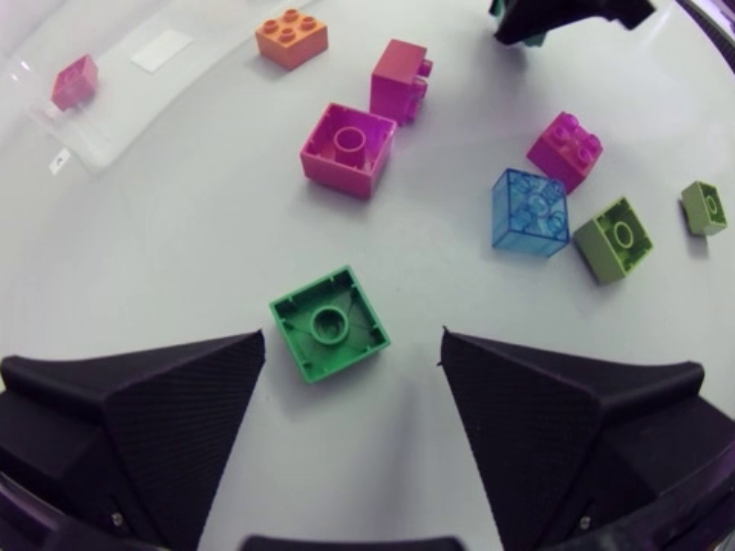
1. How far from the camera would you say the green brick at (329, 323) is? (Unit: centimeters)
approx. 12.5 cm
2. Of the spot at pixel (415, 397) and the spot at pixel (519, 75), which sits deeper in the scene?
the spot at pixel (519, 75)
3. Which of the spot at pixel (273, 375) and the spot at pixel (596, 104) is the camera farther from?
the spot at pixel (596, 104)
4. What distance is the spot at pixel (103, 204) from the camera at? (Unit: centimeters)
approx. 14.8 cm
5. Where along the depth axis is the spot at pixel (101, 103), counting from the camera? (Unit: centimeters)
approx. 16.7 cm
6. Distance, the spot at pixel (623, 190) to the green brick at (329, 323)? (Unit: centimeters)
approx. 18.6 cm
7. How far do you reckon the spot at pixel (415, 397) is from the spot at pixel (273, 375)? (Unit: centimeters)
approx. 5.7 cm
